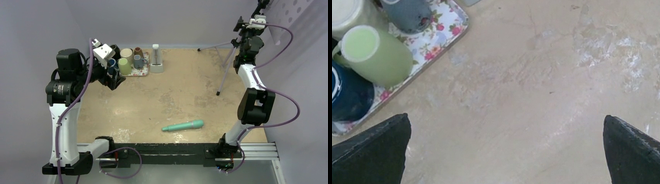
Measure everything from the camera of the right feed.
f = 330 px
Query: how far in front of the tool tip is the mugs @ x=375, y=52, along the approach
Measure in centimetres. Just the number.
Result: 24.4
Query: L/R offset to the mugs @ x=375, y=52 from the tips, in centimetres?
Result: 20.0 to the left
